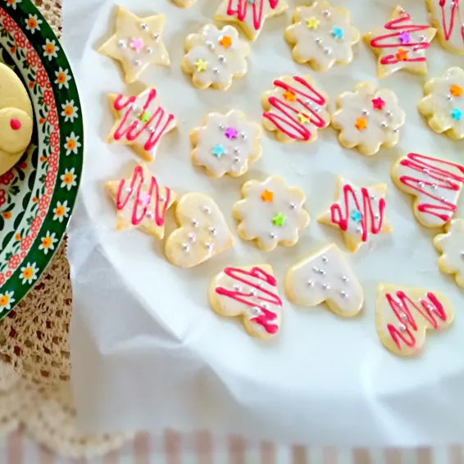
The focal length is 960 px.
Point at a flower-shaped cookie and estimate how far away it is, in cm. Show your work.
Location: (321, 35)
Edge pixels: (289, 25), (353, 45)
Span in pixels = √((353 − 289)² + (45 − 25)²) = 67 px
Real span ≈ 3.5 cm
Distance = focal length × real span / span in pixels = 960 × 3.5 / 67 = 50.1 cm
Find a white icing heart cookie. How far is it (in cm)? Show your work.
Location: (325, 283)
Edge pixels: (288, 270), (363, 297)
Span in pixels = √((363 − 288)² + (297 − 270)²) = 80 px
Real span ≈ 4.1 cm
Distance = focal length × real span / span in pixels = 960 × 4.1 / 80 = 49.2 cm
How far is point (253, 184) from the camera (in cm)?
50.1
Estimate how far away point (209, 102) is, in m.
0.509
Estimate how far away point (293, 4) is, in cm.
52.0
